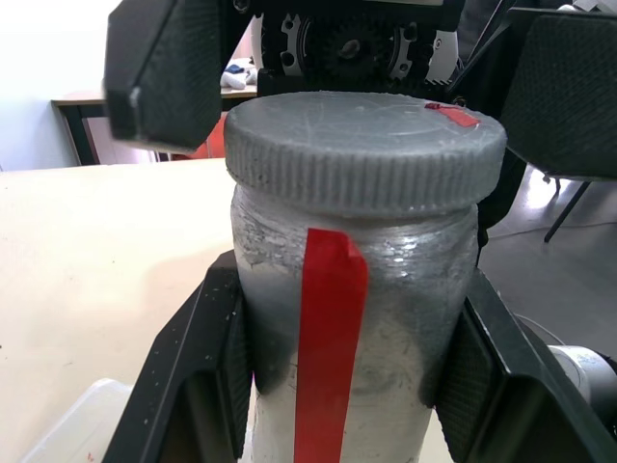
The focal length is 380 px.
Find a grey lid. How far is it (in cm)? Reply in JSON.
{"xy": [331, 156], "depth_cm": 5.3}
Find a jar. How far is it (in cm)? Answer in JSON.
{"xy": [299, 169], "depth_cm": 5.5}
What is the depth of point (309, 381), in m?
0.068
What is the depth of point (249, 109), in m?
0.069
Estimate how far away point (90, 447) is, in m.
0.229
